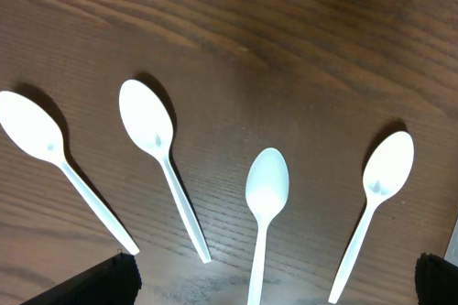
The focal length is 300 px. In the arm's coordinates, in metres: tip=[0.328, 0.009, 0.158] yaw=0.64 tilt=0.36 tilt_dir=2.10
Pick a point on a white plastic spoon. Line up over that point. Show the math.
White plastic spoon: pixel (267, 179)
Where the gripper would land: (264, 185)
Gap right in the picture ~ 0.004 m
Gap up in the picture ~ 0.005 m
Picture right, in the arm's axes = (cos(yaw), sin(yaw)) = (cos(0.64), sin(0.64)) = (0.802, 0.597)
Picture up, in the arm's axes = (-sin(yaw), cos(yaw)) = (-0.597, 0.802)
Move = gap right * picture right + gap up * picture up = 0.004 * (0.802, 0.597) + 0.005 * (-0.597, 0.802) = (0.000, 0.006) m
New position = tip + move = (0.328, 0.009) + (0.000, 0.006) = (0.328, 0.015) m
Distance to move = sqrt(0.000**2 + 0.006**2) = 0.006 m
Lined up before moving (within 0.02 m)? 0.006 < 0.02, so yes
